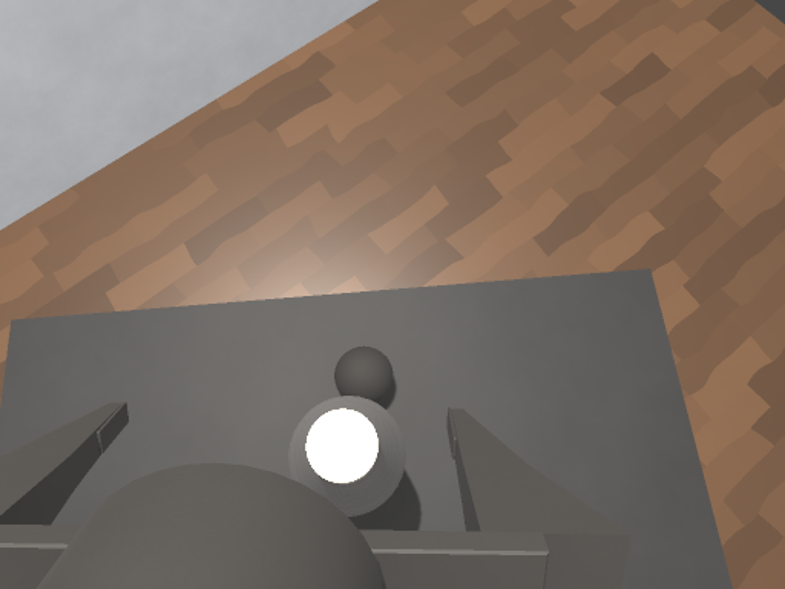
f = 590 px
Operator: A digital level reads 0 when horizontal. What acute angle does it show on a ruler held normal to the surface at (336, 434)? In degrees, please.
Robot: about 90°
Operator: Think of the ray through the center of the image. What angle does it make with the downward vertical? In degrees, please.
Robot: about 19°
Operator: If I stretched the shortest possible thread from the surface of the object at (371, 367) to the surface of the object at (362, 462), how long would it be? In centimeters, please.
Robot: about 1 cm
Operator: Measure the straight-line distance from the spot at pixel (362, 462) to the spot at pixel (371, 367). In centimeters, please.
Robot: about 14 cm
